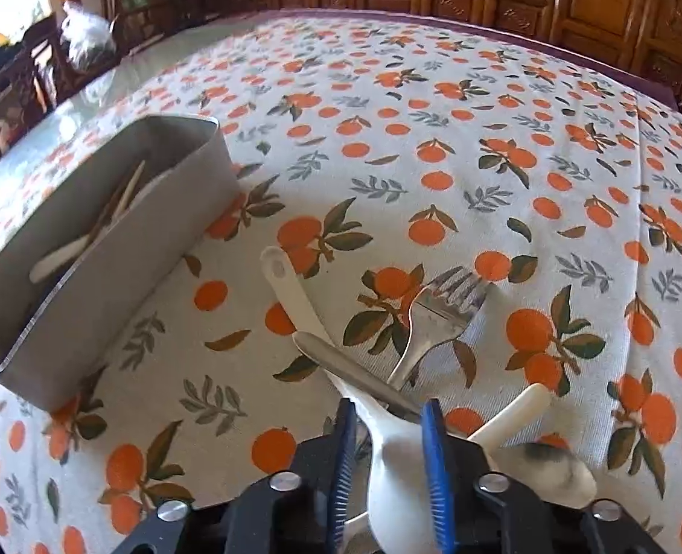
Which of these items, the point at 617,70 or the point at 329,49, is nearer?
the point at 329,49

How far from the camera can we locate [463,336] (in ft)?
0.549

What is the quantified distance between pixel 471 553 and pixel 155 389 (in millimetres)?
167

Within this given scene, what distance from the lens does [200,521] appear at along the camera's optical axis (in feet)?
0.218

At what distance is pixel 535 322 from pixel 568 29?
1144 millimetres

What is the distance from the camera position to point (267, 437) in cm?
14.8

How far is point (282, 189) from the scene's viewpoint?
251 mm

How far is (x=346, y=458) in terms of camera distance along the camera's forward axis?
8.8cm

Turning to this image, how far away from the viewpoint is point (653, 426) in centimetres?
12.2

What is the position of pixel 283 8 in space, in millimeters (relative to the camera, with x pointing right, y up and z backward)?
(-288, 1177, -1305)

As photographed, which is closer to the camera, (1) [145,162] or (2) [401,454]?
(2) [401,454]

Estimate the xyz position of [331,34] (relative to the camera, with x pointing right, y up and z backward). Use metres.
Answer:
(-0.029, 0.397, -0.515)

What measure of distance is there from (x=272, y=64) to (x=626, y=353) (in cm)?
50.2

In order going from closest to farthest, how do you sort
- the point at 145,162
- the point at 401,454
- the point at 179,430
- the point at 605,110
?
the point at 401,454 < the point at 179,430 < the point at 145,162 < the point at 605,110

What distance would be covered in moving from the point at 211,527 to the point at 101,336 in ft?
0.522

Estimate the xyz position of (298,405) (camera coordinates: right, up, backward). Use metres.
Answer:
(-0.020, -0.056, -0.156)

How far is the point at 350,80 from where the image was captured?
0.367 meters

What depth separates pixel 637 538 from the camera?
40 mm

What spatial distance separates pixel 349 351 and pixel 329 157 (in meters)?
0.159

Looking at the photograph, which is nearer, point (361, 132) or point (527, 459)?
point (527, 459)

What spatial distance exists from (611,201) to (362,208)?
0.186m

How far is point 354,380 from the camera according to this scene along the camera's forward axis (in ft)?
0.519

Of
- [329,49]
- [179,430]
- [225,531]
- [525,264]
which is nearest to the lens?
[225,531]
